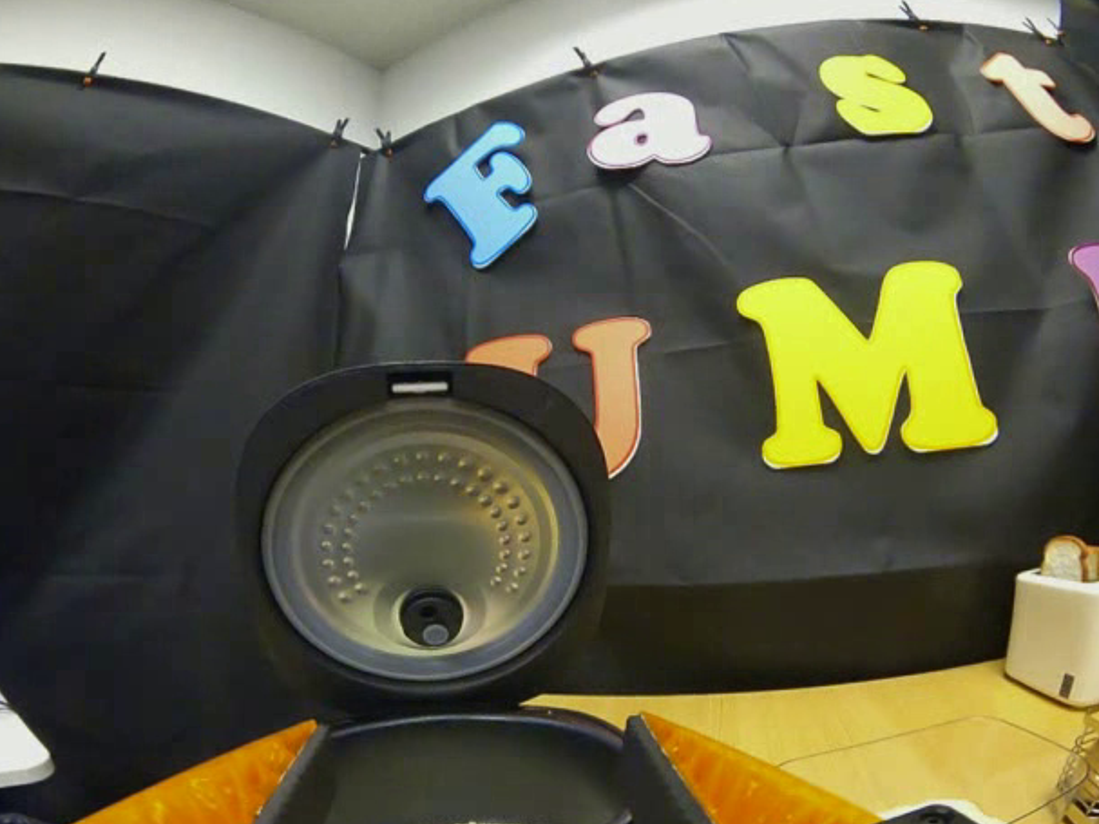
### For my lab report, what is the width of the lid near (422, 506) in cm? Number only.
20.2

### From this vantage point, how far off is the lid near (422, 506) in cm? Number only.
31.5

